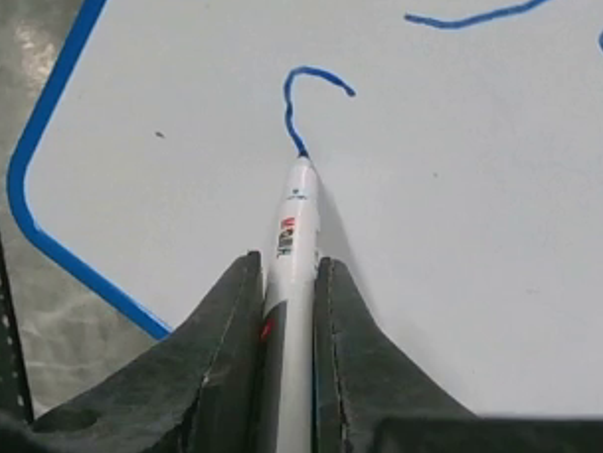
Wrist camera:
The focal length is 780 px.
Depth reading at the marker at (297,230)?
=> 6.3 inches
closer to camera: the surface at (167,372) or the surface at (453,266)?
=> The surface at (167,372)
Tell me the distance between the camera and the surface at (475,343).
=> 7.7 inches
does the surface at (590,289) sit closer to the lens than the surface at (165,234) does
Reply YES or NO.
=> YES
